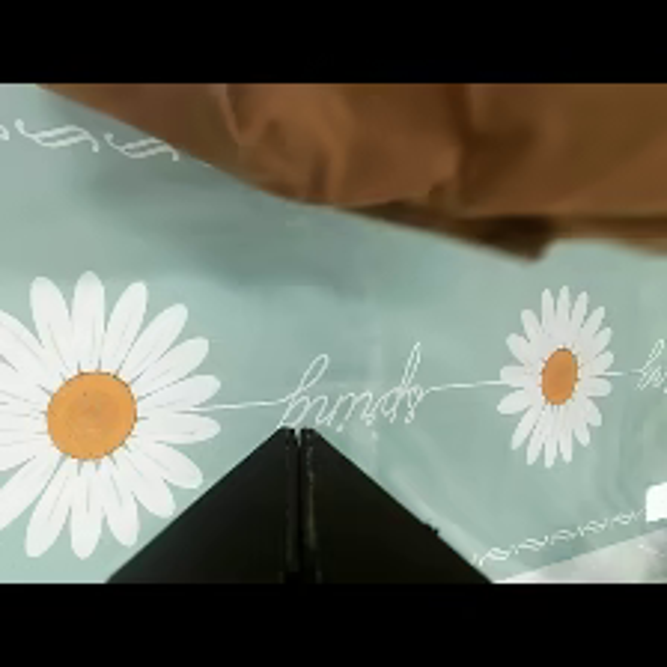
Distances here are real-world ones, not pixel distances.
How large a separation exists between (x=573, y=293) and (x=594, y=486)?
5.75 inches

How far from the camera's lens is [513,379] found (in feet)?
1.50

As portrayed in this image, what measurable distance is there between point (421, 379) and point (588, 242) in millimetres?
168

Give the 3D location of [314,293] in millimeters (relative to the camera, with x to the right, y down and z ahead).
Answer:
(2, -26, 362)

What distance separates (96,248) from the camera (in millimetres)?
298

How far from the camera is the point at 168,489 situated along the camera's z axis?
32.8cm

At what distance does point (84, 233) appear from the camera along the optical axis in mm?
294

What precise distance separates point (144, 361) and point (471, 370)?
20.8cm

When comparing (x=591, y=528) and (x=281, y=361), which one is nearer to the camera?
(x=281, y=361)

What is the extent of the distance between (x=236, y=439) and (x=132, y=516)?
6.0cm

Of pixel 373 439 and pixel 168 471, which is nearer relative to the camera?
pixel 168 471

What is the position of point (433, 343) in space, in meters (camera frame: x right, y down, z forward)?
(0.071, -0.001, 0.412)

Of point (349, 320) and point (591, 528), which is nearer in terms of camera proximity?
point (349, 320)

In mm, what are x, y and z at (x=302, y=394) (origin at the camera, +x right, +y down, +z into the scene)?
(-4, 25, 365)

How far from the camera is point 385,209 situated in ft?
1.25

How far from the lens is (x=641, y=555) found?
0.57 meters

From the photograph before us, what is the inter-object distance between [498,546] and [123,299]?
300mm

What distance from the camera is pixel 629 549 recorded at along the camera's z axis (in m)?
0.56

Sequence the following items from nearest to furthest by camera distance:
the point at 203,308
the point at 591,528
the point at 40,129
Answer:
1. the point at 40,129
2. the point at 203,308
3. the point at 591,528

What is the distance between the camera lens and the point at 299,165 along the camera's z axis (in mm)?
334

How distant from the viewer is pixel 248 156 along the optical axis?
1.063 feet

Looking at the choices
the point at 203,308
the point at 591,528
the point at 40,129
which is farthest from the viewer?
the point at 591,528

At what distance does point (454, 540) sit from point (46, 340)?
0.911 ft
